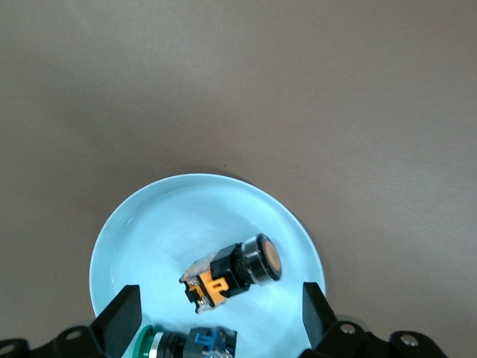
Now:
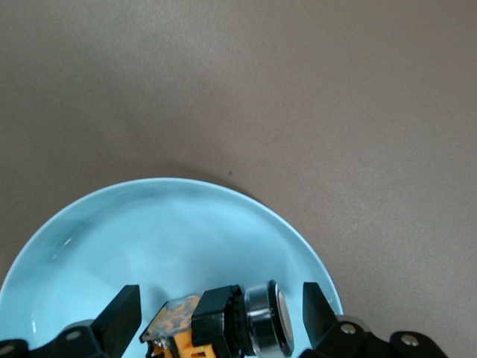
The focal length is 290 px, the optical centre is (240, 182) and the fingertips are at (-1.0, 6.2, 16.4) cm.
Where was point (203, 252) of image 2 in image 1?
[216, 223]
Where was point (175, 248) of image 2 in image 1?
[197, 223]
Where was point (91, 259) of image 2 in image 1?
[144, 234]
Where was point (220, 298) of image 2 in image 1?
[228, 251]
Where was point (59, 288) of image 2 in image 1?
[126, 254]
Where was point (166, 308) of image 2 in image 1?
[195, 264]
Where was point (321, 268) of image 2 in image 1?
[299, 227]
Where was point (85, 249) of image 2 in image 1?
[140, 227]
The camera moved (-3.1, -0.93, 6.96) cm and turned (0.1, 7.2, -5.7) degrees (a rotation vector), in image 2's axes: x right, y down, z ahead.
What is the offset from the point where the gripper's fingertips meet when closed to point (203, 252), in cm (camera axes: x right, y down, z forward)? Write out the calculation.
In image 1: (216, 223)
Lens distortion: small
Without the rotation = (216, 223) rotated by (-0.1, -7.2, 5.7) degrees = (175, 220)
Disparity in y = 220 - 252 = -32 px
Pixels from centre = 220 - 182 = 38 px
Depth = (focal length * move down - pixels from centre * move ahead) / disparity = (290 * (-0.93) - 38 * 6.96) / (-32) = (-269.7 - 264.48) / (-32) = -534.18 / (-32) = 16.7 cm
Right of the camera = (x - centre x) * depth / focal length = (203 - 240) * 16.7 / 290 = -2.1 cm
Down from the camera = (y - centre y) * depth / focal length = (252 - 182) * 16.7 / 290 = 4.0 cm
From the fingertips = (right, down, depth) - fingertips = (-2.1, 4.0, 16.7) - (-1.0, 6.2, 16.4) = (-1.1, -2.2, 0.3) cm
Between the fingers? no
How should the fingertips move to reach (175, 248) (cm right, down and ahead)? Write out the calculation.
In image 1: (197, 223)
Lens distortion: small
Without the rotation = (197, 223) rotated by (-0.1, -7.2, 5.7) degrees = (155, 218)
Disparity in y = 218 - 248 = -30 px
Pixels from centre = 218 - 182 = 36 px
Depth = (focal length * move down - pixels from centre * move ahead) / disparity = (290 * (-0.93) - 36 * 6.96) / (-30) = (-269.7 - 250.56) / (-30) = -520.26 / (-30) = 17.3 cm
Right of the camera = (x - centre x) * depth / focal length = (175 - 240) * 17.3 / 290 = -3.9 cm
Down from the camera = (y - centre y) * depth / focal length = (248 - 182) * 17.3 / 290 = 3.9 cm
From the fingertips = (right, down, depth) - fingertips = (-3.9, 3.9, 17.3) - (-1.0, 6.2, 16.4) = (-2.9, -2.3, 0.9) cm
Between the fingers? no
